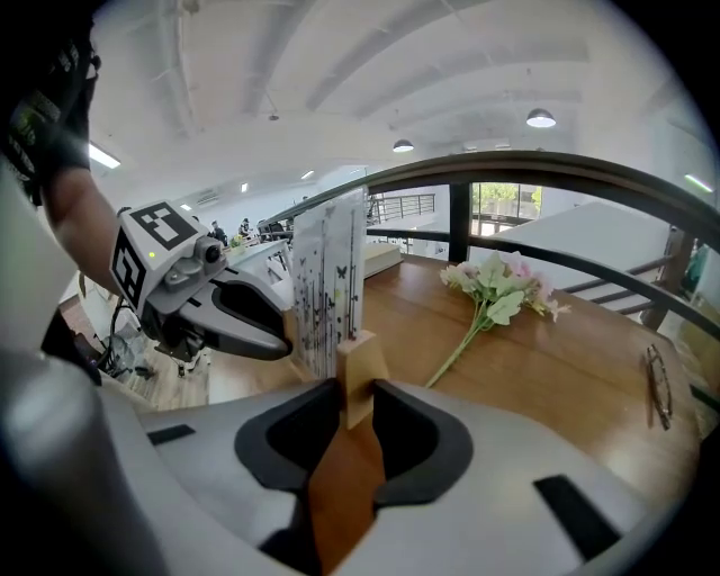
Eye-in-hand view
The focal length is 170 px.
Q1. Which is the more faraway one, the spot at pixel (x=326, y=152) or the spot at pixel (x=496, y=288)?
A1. the spot at pixel (x=326, y=152)

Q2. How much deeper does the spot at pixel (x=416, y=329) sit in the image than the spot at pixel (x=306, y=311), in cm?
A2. about 11.5 cm

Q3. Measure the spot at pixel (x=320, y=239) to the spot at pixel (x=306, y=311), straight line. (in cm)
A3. about 5.6 cm

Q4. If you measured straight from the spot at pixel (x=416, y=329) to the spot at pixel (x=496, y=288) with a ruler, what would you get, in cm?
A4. about 14.0 cm

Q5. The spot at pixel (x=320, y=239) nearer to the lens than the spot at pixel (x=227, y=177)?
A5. yes

